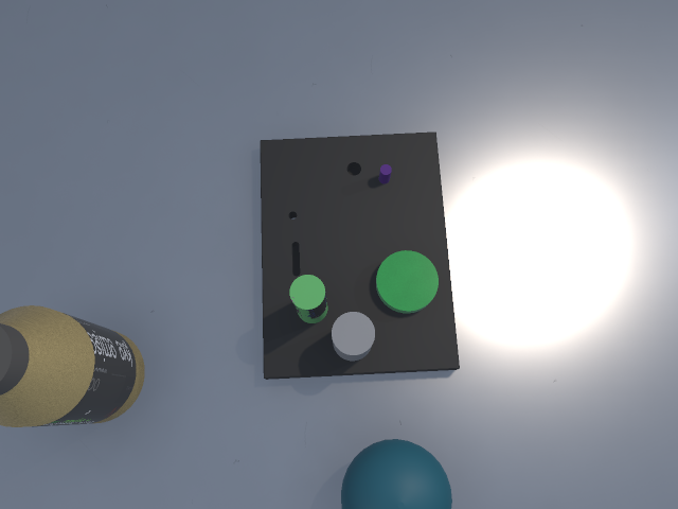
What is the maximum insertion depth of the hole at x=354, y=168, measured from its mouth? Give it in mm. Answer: 10 mm
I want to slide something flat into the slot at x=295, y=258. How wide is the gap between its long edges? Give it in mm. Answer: 5 mm
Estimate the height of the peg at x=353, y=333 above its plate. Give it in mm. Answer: 35 mm
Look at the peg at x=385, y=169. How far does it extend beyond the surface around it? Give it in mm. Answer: 14 mm
